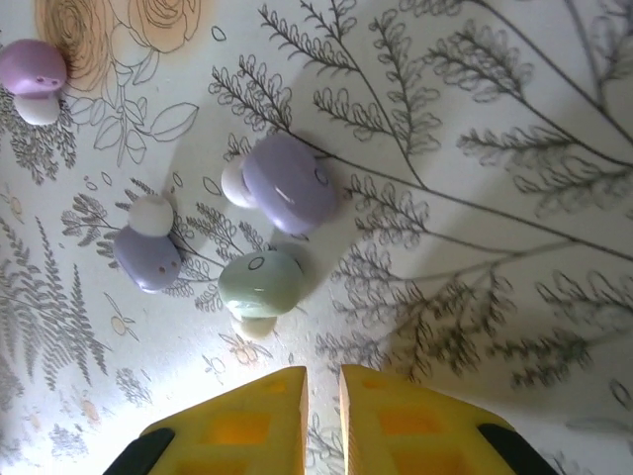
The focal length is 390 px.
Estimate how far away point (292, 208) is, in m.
0.077
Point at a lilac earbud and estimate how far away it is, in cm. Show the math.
Position in the image: (280, 178)
Endpoints: (252, 150), (308, 231)
Apparent span = √((308 - 252)² + (231 - 150)²) = 98 px
True span ≈ 2.0 cm
Depth = focal length · true span / apparent span = 390 · 2.0 / 98 = 8.0 cm
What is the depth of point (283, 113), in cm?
8.6
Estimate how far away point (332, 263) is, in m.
0.090
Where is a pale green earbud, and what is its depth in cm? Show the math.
Position in the image: (260, 286)
Endpoints: (219, 288), (303, 281)
Apparent span = √((303 - 219)² + (288 - 281)²) = 84 px
True span ≈ 2.0 cm
Depth = focal length · true span / apparent span = 390 · 2.0 / 84 = 9.3 cm
